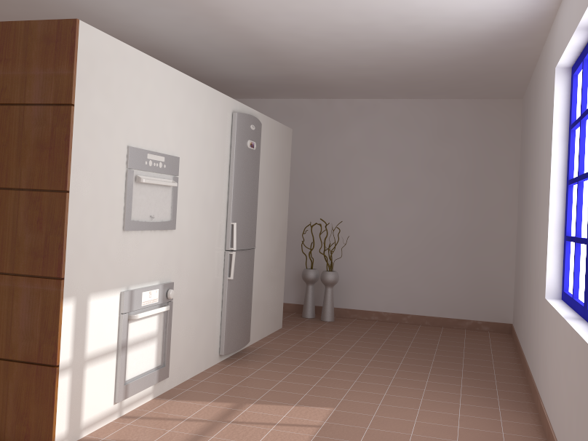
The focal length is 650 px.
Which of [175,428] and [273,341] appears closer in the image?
[175,428]

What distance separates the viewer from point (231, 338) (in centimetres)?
497

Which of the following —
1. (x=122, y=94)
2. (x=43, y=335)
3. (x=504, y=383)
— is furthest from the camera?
(x=504, y=383)

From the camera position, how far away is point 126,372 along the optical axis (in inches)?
140

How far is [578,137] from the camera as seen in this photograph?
156 inches

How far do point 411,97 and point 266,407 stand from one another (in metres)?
4.32

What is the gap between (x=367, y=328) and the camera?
6724 mm

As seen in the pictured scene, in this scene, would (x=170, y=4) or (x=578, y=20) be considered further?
(x=170, y=4)

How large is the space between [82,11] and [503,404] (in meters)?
3.89

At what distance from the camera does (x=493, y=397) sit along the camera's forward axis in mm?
4328

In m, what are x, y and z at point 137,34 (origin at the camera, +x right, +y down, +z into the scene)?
(-1.24, -1.47, 5.04)

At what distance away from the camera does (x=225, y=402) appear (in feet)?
12.8

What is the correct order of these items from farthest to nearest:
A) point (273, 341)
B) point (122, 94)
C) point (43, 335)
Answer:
point (273, 341)
point (122, 94)
point (43, 335)

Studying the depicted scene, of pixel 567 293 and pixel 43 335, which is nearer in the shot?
pixel 43 335

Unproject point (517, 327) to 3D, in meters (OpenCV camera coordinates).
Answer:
(2.14, 1.02, 6.25)

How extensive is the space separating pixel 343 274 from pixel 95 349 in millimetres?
4424

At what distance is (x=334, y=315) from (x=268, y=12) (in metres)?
4.03

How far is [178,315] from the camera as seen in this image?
4.17 meters

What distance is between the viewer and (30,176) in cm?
300

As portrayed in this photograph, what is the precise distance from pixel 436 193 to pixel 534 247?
2336 mm

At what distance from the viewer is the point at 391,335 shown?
6.42 m

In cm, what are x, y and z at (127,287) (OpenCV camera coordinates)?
(-91, 37, 353)

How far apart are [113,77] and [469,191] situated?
4.73 m
